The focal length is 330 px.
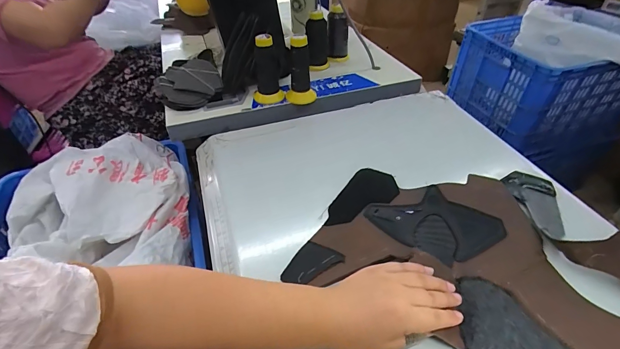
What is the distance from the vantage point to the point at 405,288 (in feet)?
1.07

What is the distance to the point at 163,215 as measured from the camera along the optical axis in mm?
612

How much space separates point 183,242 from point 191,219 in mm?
65

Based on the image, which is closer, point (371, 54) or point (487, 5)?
point (371, 54)

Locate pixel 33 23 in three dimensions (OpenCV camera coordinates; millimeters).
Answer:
(-580, -316, 697)

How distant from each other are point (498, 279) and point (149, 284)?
379 mm

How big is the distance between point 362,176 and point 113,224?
44.6 cm

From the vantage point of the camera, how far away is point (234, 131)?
0.60 m

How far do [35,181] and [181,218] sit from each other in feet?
0.98

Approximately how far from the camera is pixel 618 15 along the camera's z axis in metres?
1.19

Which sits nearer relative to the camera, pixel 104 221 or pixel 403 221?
pixel 403 221

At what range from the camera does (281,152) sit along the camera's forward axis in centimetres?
62.9

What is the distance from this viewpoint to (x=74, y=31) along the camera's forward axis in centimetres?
93.8

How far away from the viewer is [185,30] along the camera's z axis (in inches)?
36.97

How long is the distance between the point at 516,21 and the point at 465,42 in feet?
0.70

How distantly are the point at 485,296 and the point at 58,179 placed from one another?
722mm

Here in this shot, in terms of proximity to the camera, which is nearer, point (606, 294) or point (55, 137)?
point (606, 294)

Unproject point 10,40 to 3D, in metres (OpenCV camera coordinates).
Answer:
(-0.651, -0.291, 0.721)

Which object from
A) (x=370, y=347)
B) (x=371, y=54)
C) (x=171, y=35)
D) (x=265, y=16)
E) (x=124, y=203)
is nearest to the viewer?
(x=370, y=347)

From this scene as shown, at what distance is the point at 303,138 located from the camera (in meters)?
0.62

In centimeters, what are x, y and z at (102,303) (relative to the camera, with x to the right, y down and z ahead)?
(-17.0, 10.6, 27.3)

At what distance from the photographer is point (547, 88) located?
3.309 feet

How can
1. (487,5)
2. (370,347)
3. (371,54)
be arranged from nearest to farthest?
(370,347) < (371,54) < (487,5)
